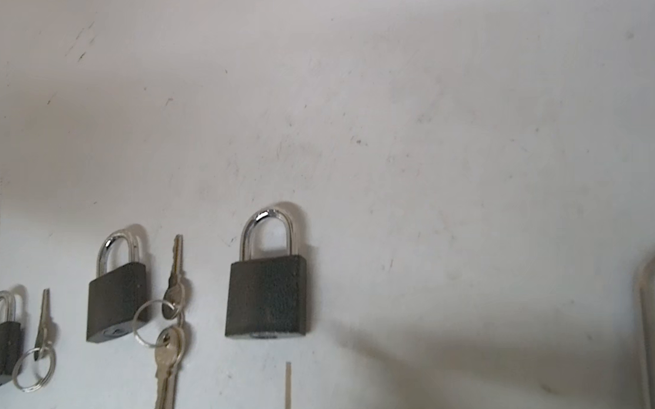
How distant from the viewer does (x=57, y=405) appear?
178mm

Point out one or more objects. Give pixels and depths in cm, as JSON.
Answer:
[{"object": "key", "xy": [286, 393], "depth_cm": 14.1}, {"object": "padlock", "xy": [266, 302], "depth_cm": 14.9}]

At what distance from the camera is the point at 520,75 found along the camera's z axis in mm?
160

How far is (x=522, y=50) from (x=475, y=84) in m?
0.02

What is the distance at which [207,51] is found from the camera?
0.787 feet

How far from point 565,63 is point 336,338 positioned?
4.91 inches

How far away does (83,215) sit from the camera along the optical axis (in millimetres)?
225

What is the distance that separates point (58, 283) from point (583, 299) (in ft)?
0.81

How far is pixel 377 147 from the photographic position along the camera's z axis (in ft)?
0.56

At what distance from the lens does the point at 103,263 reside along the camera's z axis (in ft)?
0.64

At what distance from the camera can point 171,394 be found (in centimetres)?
15.7

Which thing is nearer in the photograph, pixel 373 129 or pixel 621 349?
pixel 621 349

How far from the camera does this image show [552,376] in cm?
11.9

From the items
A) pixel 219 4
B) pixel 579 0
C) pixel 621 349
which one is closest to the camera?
pixel 621 349

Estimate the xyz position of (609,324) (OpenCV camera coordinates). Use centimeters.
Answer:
(7.9, 3.2, 11.9)

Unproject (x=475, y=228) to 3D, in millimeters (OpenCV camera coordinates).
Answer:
(50, 8, 143)

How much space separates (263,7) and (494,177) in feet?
0.54

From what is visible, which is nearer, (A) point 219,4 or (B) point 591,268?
(B) point 591,268
